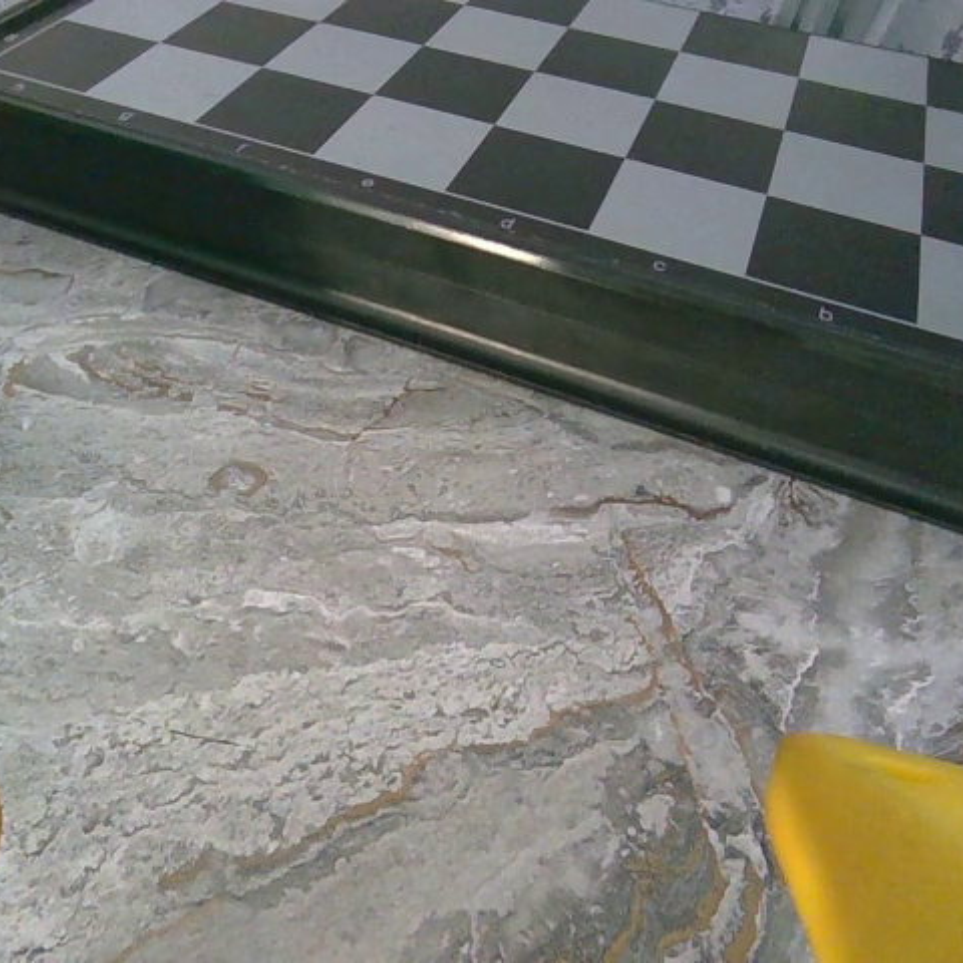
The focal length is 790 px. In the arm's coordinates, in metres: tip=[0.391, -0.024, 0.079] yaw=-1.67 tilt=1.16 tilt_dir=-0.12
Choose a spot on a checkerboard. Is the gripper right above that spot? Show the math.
Checkerboard: pixel (821, 175)
Going straight down, the gripper lands at: (376, 904)
Gap right in the image ~ 0.128 m
Gap up in the image ~ 0.175 m
Image right, in the arm's axes = (cos(yaw), sin(yaw)) = (cos(-1.67), sin(-1.67)) = (-0.099, -0.995)
Image up, in the arm's axes = (-sin(yaw), cos(yaw)) = (0.995, -0.099)
Move = gap right * image right + gap up * image up = 0.128 * (-0.099, -0.995) + 0.175 * (0.995, -0.099) = (0.161, -0.145) m
Target = tip + move = (0.391, -0.024) + (0.161, -0.145) = (0.552, -0.169) m
Distance to move = sqrt(0.161**2 + (-0.145)**2) = 0.217 m
Lined up (within 0.02 m)? 0.217 >= 0.02, so no
